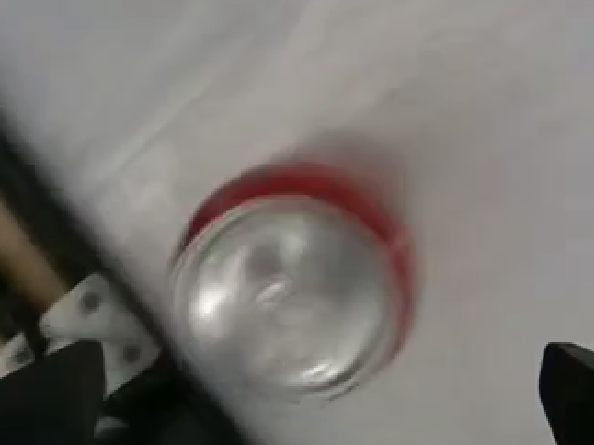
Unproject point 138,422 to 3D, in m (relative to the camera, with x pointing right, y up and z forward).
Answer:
(-0.071, -0.090, 0.258)

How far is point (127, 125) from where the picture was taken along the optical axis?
0.28 m

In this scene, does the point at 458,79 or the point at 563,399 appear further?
the point at 458,79

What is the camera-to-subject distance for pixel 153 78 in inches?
10.58

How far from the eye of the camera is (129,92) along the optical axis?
272 mm

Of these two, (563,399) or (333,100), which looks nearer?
(563,399)

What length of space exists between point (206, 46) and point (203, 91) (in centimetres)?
1.9

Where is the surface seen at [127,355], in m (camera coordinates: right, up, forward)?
(-0.084, -0.066, 0.284)

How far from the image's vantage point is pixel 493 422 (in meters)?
0.28

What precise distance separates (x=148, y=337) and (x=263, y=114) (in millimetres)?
120

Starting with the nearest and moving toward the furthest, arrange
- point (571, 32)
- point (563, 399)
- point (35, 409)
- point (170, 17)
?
point (35, 409)
point (563, 399)
point (571, 32)
point (170, 17)

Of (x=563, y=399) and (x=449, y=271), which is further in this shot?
(x=449, y=271)

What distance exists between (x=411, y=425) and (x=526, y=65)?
169 millimetres

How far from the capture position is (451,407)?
0.924 ft

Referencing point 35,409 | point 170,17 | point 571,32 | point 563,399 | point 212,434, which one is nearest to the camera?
point 35,409

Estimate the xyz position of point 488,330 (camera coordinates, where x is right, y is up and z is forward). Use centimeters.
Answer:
(8.4, -4.8, 26.8)

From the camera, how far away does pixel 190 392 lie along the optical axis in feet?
0.98

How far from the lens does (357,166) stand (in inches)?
10.30

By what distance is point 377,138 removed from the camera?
25.7 centimetres

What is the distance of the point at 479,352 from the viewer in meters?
0.27

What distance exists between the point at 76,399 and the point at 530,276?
215 millimetres

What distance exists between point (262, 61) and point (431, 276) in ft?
0.39

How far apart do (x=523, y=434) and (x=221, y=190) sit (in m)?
0.18
